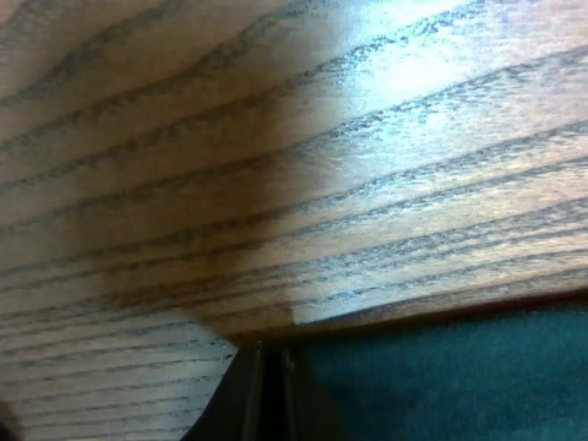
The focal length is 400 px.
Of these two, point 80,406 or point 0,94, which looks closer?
point 0,94

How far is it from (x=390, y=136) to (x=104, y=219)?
0.064 m

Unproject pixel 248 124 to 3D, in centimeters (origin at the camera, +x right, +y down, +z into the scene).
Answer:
(-1.0, -2.0, 8.2)

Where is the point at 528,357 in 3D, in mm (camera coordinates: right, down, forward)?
(58, 34, 100)

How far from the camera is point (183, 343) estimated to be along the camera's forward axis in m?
0.097

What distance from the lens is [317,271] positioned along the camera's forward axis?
93 millimetres

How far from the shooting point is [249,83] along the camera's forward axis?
0.079 metres

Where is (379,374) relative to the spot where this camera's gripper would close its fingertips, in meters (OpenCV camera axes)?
(0.027, 0.005, 0.005)

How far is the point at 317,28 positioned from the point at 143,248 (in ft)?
0.194

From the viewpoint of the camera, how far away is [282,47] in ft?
0.254

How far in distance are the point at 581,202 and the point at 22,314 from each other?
13.2cm

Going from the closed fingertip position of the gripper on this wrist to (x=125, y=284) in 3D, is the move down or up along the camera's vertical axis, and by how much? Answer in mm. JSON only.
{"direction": "up", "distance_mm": 19}

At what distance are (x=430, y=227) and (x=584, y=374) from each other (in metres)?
0.056

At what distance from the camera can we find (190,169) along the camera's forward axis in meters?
0.084

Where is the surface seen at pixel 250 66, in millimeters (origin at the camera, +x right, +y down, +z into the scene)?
(-9, -30, 78)

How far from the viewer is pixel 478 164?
0.285 feet

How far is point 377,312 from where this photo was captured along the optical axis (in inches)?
3.82

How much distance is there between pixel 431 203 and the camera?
89mm

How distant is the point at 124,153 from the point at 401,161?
0.059 metres

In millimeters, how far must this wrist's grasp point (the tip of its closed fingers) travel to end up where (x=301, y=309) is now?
15

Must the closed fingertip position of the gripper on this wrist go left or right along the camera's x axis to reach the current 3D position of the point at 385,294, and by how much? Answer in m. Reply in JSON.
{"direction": "right", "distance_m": 0.027}

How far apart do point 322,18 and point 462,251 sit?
5.9 centimetres

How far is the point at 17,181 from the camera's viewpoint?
8.3cm
